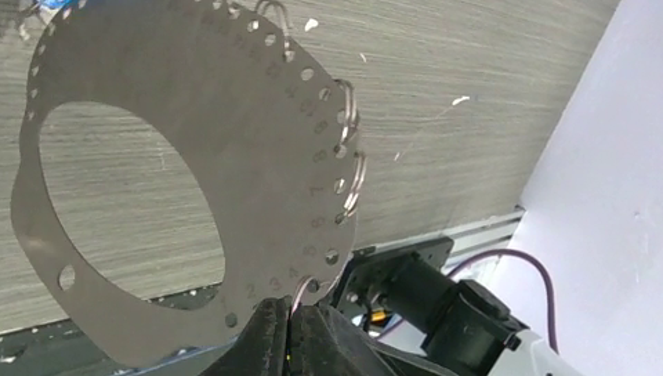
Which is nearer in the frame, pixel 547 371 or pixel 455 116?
pixel 547 371

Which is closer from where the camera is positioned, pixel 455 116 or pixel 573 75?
pixel 455 116

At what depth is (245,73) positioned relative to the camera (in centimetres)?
16.3

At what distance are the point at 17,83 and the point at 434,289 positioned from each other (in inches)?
17.43

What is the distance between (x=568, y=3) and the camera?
64.3 centimetres

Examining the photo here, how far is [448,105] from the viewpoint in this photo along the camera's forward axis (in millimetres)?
558

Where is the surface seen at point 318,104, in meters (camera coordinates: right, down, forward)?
(-0.004, -0.021, 0.155)

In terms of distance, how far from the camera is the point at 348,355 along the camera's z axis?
101 mm

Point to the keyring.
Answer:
[263, 137]

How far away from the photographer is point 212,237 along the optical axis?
40.2 cm

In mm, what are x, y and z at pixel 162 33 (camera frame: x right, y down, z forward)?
(-50, -45, 176)

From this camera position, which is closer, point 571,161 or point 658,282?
point 658,282

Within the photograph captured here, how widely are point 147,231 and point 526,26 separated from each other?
0.426 metres

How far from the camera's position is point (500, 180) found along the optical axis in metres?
0.751

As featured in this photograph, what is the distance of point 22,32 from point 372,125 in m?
0.284

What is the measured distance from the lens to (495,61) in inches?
22.94

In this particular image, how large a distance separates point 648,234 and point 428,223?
307 millimetres

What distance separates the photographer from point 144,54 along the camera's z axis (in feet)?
0.590
